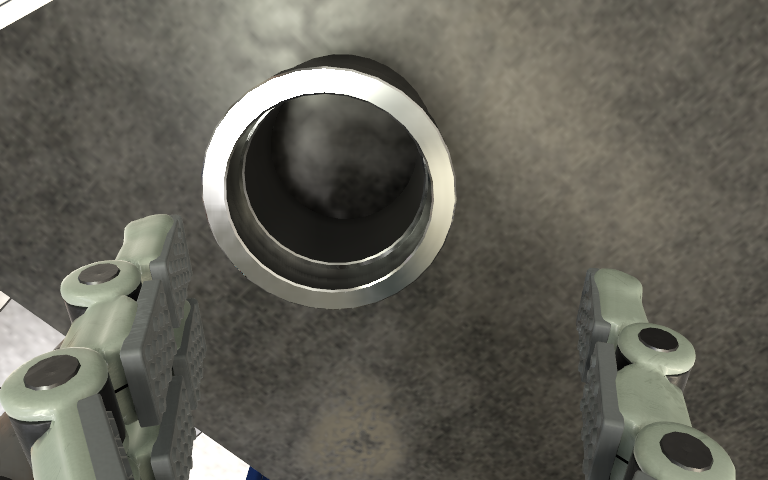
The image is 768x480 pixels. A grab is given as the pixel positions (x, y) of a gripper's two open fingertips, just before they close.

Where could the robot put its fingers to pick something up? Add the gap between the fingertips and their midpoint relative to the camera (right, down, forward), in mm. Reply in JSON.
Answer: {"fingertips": [[392, 195], [464, 217]], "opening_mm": 36, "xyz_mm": [21, -16, 251]}

